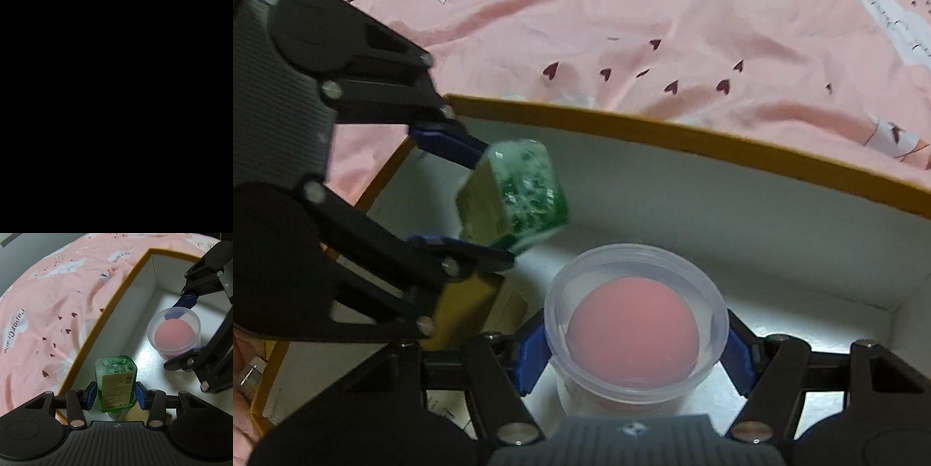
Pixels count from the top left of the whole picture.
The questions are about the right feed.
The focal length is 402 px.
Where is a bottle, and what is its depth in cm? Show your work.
Pixel: (515, 197)
Opposite edges: (486, 150), (526, 250)
Span in pixels = sqrt((526 - 486)^2 + (250 - 150)^2) = 108 px
Physical span: about 4.8 cm
Depth = focal length * physical span / span in pixels = 402 * 4.8 / 108 = 17.9 cm
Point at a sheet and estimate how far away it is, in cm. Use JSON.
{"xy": [723, 24], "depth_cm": 38.0}
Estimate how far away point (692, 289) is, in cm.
13.4
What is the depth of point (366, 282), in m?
0.10
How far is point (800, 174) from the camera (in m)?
0.17
